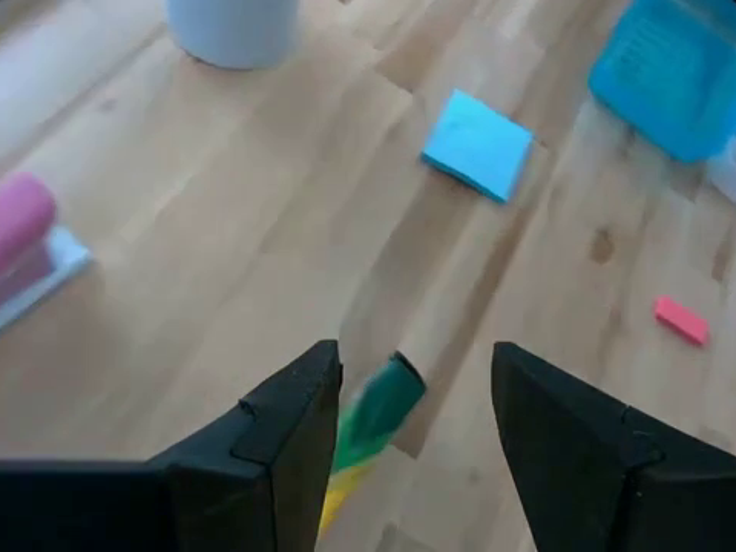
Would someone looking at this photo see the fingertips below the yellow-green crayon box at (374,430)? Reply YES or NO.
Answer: NO
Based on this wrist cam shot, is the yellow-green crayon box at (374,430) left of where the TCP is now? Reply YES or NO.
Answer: YES
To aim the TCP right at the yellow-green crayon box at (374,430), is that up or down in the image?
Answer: down
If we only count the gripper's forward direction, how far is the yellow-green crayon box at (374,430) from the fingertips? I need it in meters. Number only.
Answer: 0.107
